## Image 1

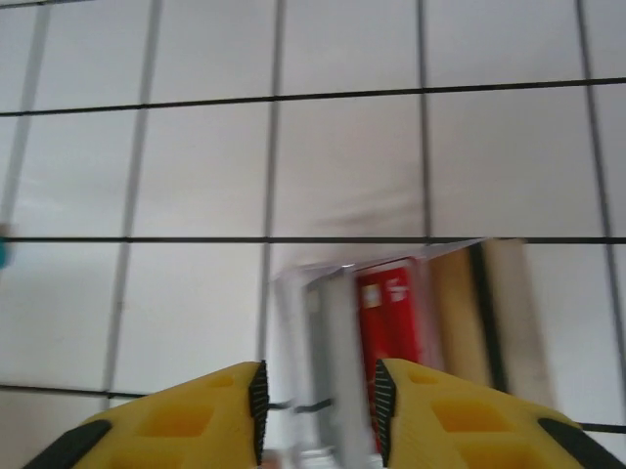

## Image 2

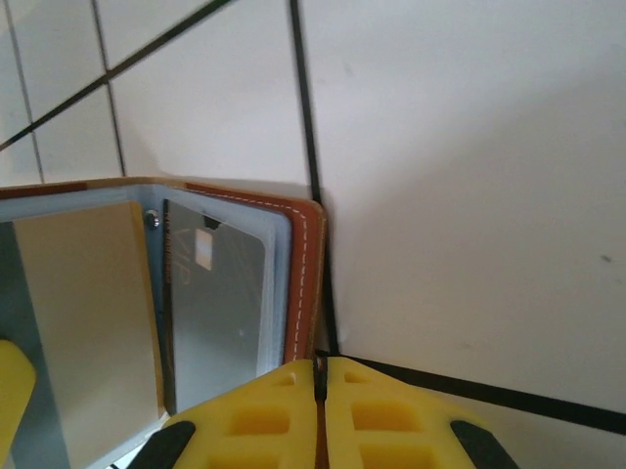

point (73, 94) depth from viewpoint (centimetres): 17.7
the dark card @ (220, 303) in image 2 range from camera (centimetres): 11.2
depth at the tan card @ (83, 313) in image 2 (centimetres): 11.9
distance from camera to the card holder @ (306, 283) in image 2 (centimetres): 9.4
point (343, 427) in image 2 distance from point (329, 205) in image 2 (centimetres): 5.1
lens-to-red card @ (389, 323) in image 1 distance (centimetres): 17.5
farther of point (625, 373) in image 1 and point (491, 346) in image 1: point (625, 373) in image 1
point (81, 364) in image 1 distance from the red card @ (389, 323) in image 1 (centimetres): 20.5
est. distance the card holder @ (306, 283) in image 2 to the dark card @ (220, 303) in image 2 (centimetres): 3.2
